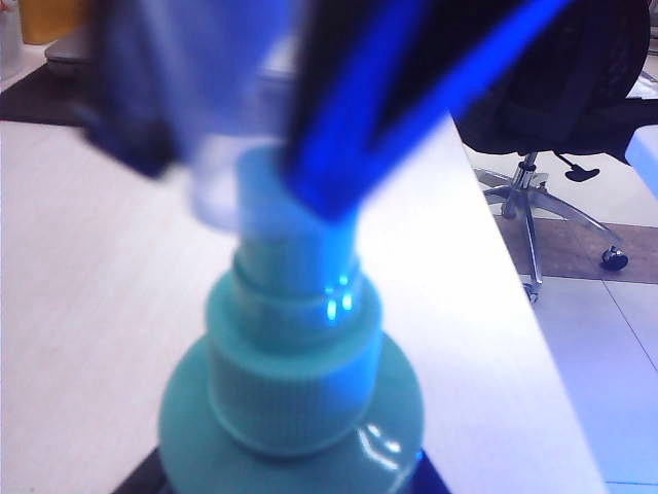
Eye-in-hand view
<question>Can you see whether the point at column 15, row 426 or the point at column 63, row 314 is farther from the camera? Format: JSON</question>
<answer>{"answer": "point at column 63, row 314"}</answer>
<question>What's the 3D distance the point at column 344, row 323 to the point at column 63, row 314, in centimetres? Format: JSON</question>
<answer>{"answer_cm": 15.6}</answer>
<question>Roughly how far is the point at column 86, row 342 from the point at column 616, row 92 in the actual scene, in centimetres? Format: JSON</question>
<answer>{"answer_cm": 70.0}</answer>
